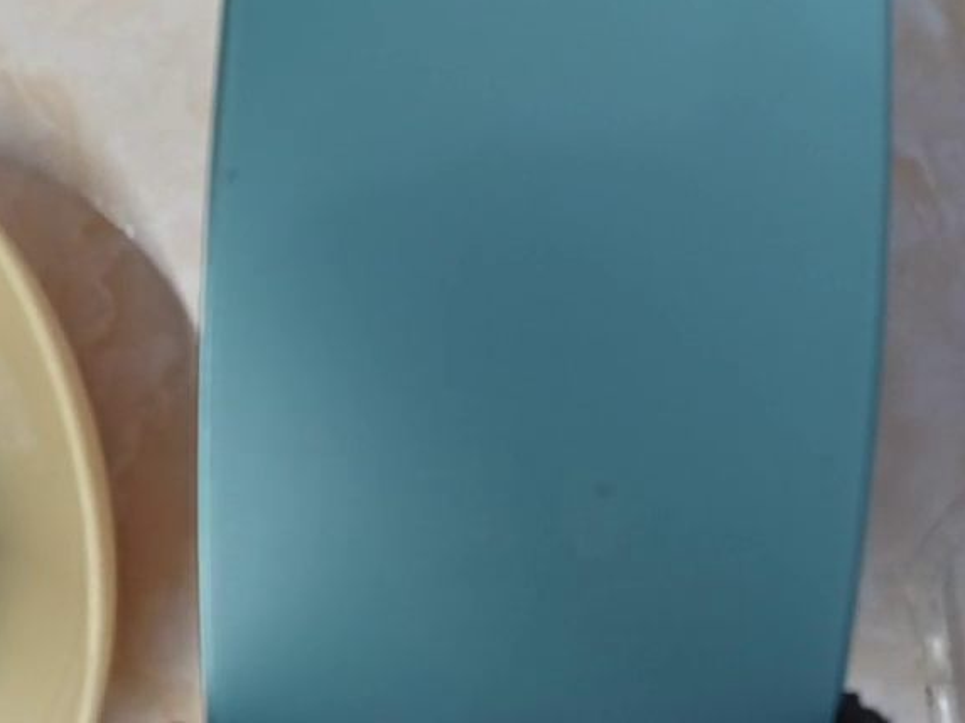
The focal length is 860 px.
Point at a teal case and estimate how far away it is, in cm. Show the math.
Pixel: (545, 275)
Edges: (204, 318), (879, 318)
Apparent size = 879 - 204 = 675 px
Physical size: about 6.9 cm
Depth = focal length * physical size / apparent size = 860 * 6.9 / 675 = 8.8 cm
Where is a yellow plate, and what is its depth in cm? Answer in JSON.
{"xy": [43, 592], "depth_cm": 18.3}
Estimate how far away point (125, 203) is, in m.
0.190
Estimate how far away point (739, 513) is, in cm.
8.5
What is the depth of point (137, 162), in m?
0.189
